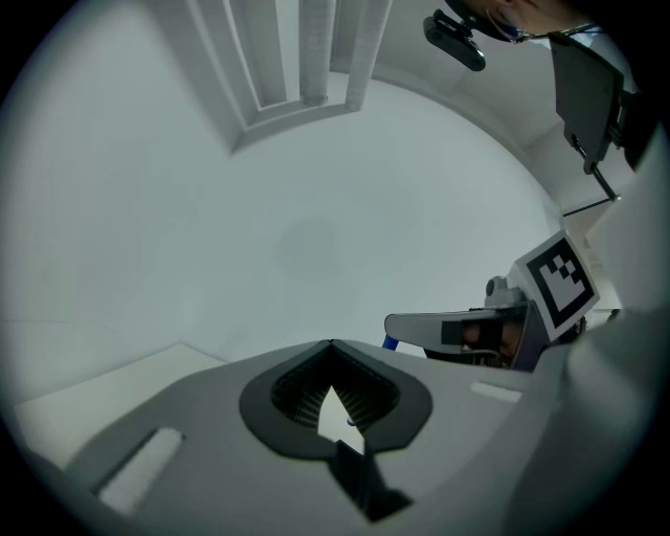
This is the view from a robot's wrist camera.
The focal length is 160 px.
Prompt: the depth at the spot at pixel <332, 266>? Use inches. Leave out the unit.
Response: 20.8

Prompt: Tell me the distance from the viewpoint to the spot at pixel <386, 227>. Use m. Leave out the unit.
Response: 0.559

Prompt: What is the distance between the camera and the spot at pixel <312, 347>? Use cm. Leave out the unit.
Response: 9.9

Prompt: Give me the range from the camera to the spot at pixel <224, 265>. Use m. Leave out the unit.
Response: 0.498

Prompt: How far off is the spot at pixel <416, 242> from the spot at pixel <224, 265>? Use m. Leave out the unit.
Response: 0.712

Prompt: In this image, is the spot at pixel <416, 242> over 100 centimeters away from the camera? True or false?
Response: False.

